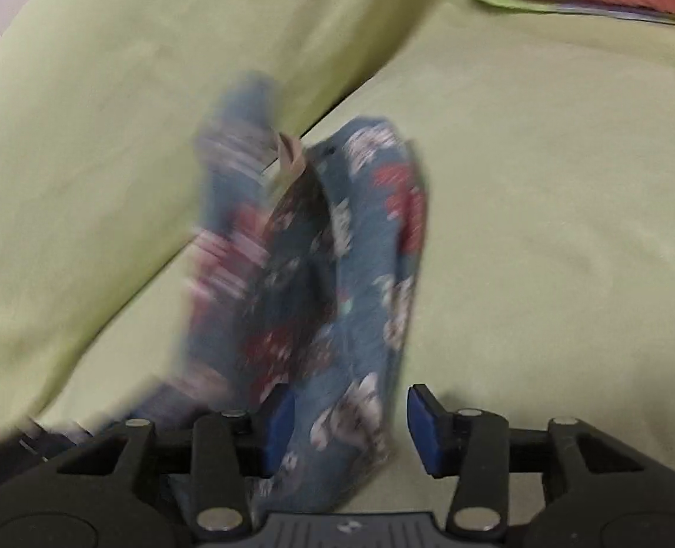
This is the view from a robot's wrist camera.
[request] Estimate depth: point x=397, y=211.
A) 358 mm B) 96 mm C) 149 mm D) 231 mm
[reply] D
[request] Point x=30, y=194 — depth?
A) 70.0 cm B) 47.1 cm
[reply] B
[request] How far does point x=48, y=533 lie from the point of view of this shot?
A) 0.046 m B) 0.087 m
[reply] A
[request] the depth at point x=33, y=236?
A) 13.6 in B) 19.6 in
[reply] B
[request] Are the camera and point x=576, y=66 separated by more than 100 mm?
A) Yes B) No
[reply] A
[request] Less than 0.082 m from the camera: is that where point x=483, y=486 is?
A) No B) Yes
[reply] B
